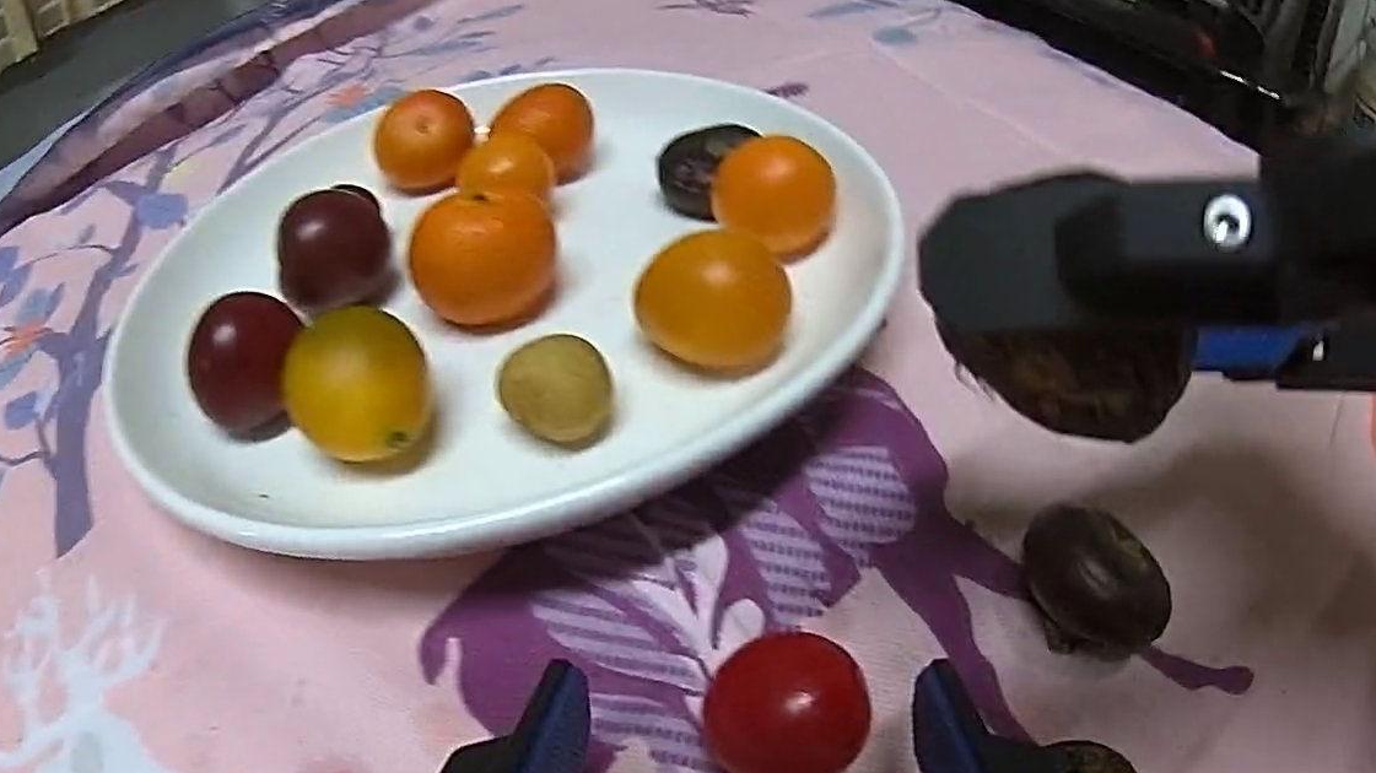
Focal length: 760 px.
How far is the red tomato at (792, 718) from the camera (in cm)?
13.5
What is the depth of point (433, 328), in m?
0.216
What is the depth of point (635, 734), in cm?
14.6
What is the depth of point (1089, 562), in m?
0.142
